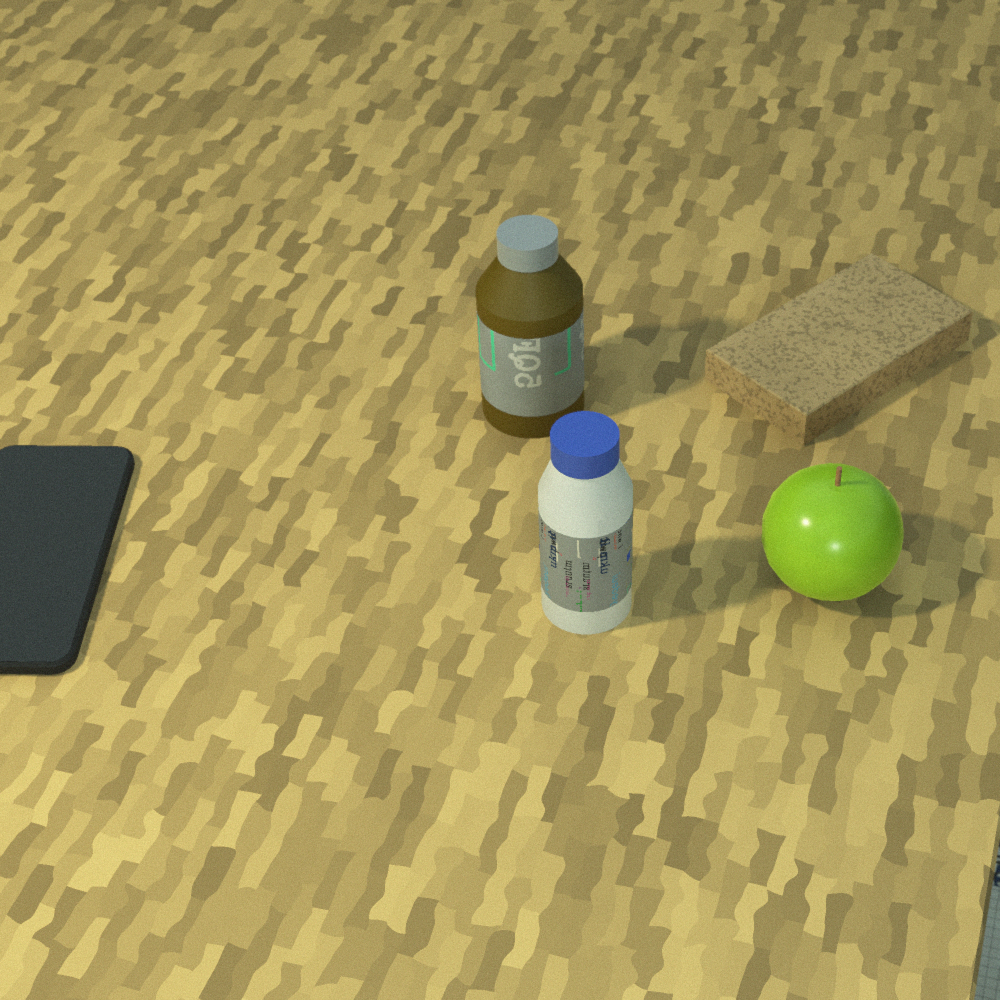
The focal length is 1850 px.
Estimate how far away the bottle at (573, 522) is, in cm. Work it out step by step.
True span ≈ 4.1 cm
Edges: (539, 522), (632, 522)
Span in the image = 632 - 539 = 93 px
Depth = focal length · true span / span in the image = 1850 · 4.1 / 93 = 81.6 cm
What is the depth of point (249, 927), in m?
0.745
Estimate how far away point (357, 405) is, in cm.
98.0
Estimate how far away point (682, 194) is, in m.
1.111
